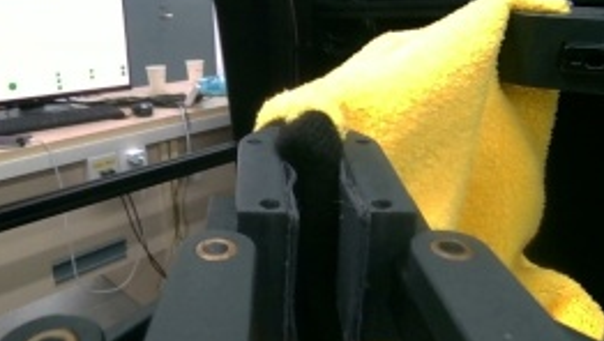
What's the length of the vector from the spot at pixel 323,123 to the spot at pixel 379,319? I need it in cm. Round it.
4 centimetres
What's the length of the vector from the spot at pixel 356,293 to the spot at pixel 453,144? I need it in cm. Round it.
8 centimetres
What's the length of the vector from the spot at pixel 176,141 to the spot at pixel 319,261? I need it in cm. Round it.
141 centimetres
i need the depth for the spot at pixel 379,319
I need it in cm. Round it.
8 centimetres
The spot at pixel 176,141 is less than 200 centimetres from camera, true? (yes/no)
yes
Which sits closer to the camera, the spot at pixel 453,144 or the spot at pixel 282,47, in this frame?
the spot at pixel 453,144
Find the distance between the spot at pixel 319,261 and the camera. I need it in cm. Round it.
9 centimetres
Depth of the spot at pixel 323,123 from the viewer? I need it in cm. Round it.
10 centimetres
